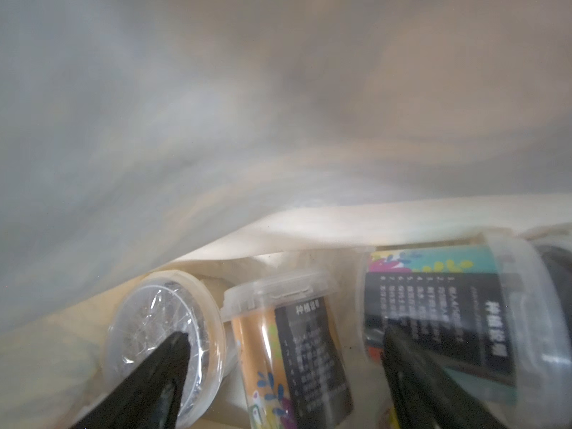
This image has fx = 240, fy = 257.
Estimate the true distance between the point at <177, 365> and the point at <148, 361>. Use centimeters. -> approx 1.5 cm
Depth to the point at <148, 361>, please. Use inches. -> 3.0 in, roughly.
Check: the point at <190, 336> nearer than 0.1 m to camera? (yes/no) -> no
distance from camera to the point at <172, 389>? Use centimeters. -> The point at <172, 389> sits about 8.5 cm away.
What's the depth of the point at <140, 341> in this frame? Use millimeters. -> I'd estimate 131 mm.
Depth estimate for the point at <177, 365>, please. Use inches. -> Around 3.5 in.
